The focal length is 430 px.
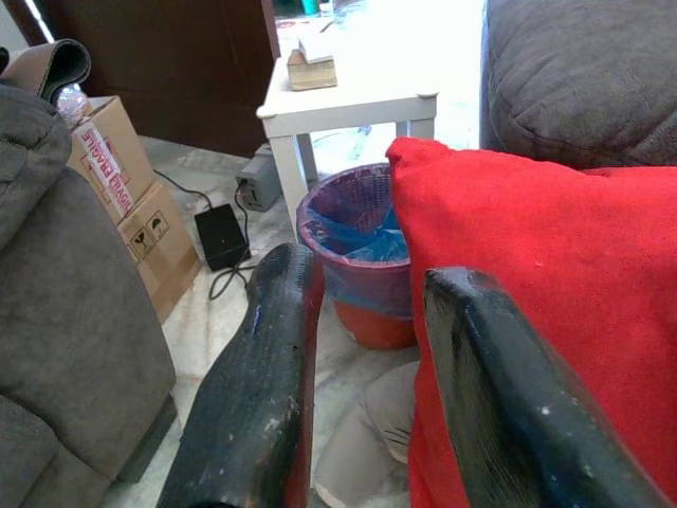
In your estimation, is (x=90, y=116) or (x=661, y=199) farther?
(x=90, y=116)

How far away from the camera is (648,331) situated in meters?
0.25

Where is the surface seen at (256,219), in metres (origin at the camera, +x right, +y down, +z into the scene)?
(-0.223, -0.090, 1.120)

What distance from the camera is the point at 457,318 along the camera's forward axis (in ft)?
0.26

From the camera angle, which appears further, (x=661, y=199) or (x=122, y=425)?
(x=122, y=425)

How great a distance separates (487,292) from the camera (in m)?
0.08

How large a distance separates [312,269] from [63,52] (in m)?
0.71

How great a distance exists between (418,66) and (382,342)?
0.56 meters

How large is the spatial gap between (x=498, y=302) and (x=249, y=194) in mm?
1087

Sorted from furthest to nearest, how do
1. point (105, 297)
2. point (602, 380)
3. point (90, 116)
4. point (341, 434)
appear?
point (90, 116)
point (341, 434)
point (105, 297)
point (602, 380)

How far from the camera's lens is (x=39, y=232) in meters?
0.45

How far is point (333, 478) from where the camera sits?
615mm

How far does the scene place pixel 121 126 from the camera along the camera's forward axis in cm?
78.5

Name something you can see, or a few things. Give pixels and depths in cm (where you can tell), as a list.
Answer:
- purple waste basket (354,249)
- red fabric (550,287): 26.4 cm

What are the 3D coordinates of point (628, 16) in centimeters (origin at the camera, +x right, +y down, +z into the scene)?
(22.7, -18.9, 34.1)

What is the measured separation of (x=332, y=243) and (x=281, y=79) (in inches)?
16.80

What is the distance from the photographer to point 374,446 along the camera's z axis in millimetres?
606

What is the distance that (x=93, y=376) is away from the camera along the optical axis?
1.737 feet
